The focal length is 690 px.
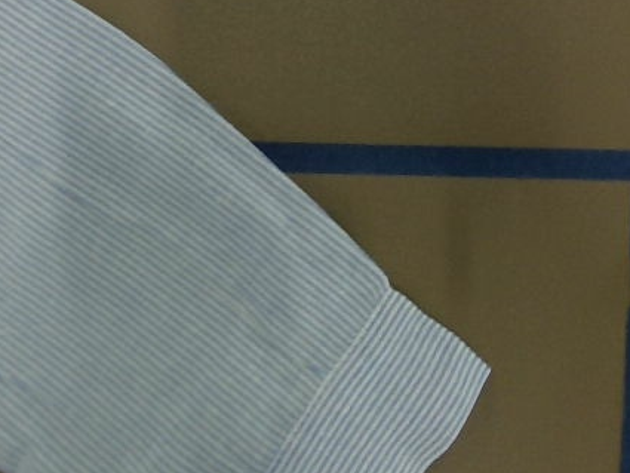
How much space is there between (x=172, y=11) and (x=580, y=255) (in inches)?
6.20

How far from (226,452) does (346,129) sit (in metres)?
0.112

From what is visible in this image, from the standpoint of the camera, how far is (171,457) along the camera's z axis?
22.1 cm

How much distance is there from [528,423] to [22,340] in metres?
0.170

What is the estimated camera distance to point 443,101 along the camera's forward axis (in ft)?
0.746

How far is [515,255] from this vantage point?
23.2 centimetres

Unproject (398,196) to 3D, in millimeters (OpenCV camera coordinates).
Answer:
(27, -13, 229)

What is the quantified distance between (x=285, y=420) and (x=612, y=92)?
0.497ft

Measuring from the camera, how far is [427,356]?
0.743 ft

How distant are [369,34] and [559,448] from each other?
0.499ft

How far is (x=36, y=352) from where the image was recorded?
0.728 feet

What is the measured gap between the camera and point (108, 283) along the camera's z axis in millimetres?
223

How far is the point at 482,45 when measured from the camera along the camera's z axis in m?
0.227

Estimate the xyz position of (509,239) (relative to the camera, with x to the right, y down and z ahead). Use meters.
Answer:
(0.064, 0.001, 0.231)

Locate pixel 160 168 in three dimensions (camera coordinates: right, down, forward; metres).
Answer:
(-0.050, -0.022, 0.220)

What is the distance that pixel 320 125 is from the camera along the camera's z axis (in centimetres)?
22.6

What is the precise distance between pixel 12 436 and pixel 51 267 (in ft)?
0.186

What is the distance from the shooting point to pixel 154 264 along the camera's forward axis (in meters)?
0.224
